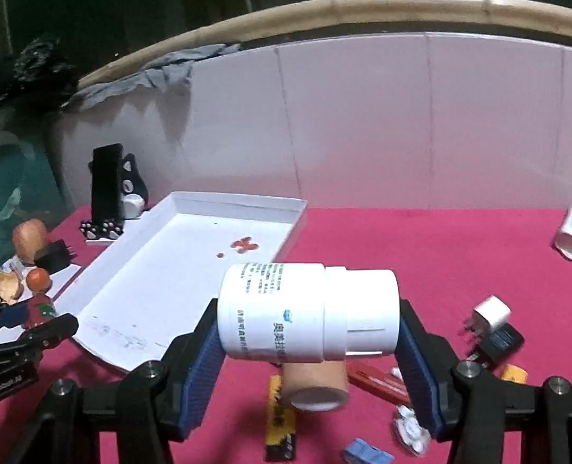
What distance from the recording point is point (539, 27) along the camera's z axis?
0.928ft

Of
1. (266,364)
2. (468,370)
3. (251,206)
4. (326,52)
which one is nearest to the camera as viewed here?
(468,370)

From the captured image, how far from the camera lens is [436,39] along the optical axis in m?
0.320

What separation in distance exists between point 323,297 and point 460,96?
0.379 metres

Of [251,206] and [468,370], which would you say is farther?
[251,206]

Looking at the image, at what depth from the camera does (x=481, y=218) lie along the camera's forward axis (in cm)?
40.2

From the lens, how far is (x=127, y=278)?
43.2cm

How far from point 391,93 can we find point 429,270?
22.8 cm

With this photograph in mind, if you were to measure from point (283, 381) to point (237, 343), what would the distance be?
15.4 centimetres

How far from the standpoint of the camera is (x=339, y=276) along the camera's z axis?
10.6cm

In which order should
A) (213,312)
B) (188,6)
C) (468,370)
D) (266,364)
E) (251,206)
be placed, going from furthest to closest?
(188,6) → (251,206) → (266,364) → (213,312) → (468,370)

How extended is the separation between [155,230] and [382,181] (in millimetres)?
369

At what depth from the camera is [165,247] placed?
1.587 ft

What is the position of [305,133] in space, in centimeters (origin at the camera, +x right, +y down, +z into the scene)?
(2.7, -13.9, 44.6)

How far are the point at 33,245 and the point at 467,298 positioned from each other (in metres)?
0.690

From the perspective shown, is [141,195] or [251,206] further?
[141,195]

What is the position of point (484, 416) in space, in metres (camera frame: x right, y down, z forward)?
(0.041, 0.040, 0.052)

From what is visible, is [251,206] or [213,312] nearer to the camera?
[213,312]

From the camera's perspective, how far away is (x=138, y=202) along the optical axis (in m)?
0.551

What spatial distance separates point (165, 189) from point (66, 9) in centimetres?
67.8

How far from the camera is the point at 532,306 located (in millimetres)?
264

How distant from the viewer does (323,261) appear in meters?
0.400

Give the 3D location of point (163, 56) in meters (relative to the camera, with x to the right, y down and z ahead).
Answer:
(-0.203, -0.278, 0.445)
